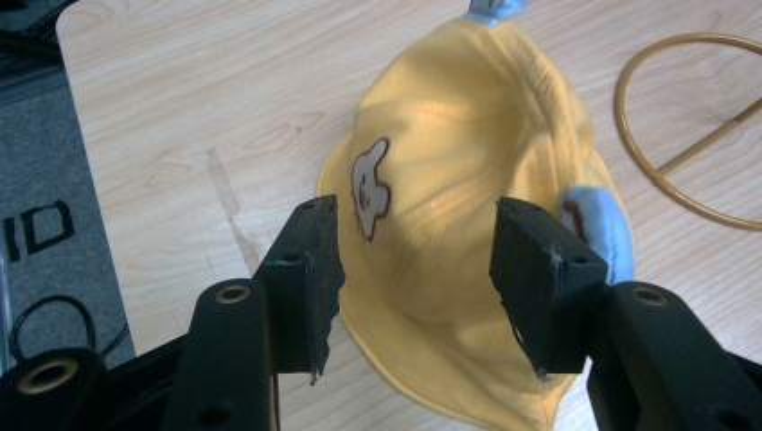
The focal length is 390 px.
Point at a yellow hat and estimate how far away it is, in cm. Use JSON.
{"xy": [471, 133], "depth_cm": 16.3}
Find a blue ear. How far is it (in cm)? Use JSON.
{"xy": [593, 218], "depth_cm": 10.1}
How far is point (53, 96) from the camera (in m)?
1.041
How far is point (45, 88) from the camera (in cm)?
104.8
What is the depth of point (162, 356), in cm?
6.6
